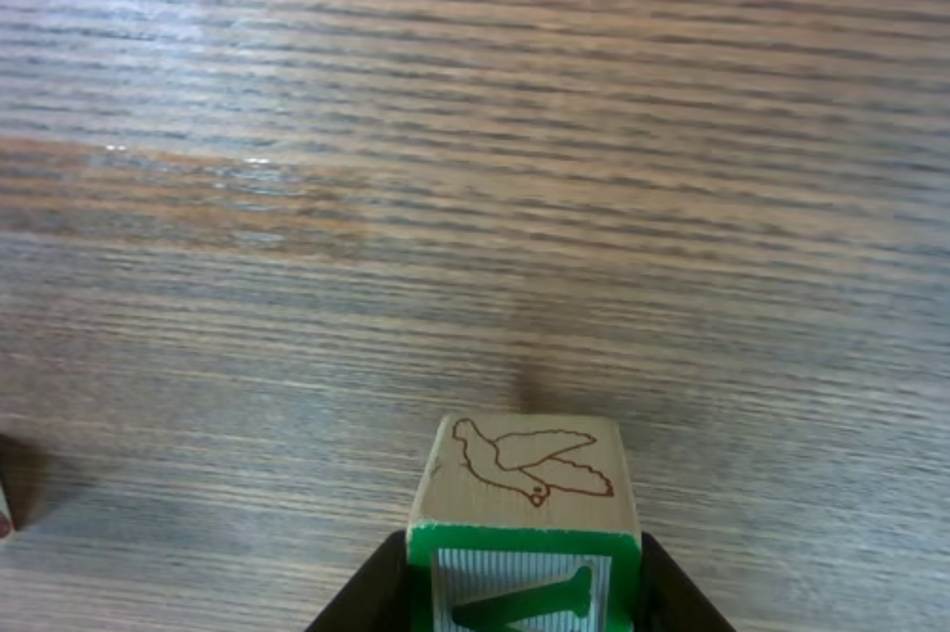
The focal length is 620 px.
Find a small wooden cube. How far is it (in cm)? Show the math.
Position in the image: (523, 525)
Endpoints: (407, 546), (640, 546)
Apparent span = 640 − 407 = 233 px
Real span ≈ 3.0 cm
Distance = focal length × real span / apparent span = 620 × 3.0 / 233 = 8.0 cm
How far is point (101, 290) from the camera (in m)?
0.120
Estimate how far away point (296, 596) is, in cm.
14.8
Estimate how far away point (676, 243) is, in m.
0.109
